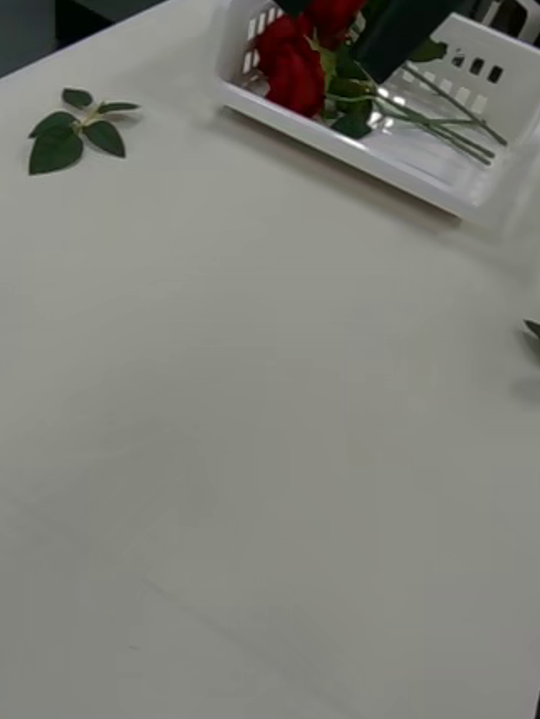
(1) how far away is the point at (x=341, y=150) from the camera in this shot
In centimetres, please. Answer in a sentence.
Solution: The point at (x=341, y=150) appears at a camera distance of 69.9 cm.
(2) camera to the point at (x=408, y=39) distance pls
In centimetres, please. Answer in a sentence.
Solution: From the viewpoint of this photo, the point at (x=408, y=39) is 29.6 cm away.
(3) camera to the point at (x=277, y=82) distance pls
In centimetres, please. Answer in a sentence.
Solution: From the lens, the point at (x=277, y=82) is about 72.8 cm away.
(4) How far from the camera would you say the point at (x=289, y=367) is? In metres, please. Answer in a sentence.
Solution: From the lens, the point at (x=289, y=367) is about 0.527 m away.
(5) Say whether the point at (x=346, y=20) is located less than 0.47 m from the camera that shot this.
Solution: no
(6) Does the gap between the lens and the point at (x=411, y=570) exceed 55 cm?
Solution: no
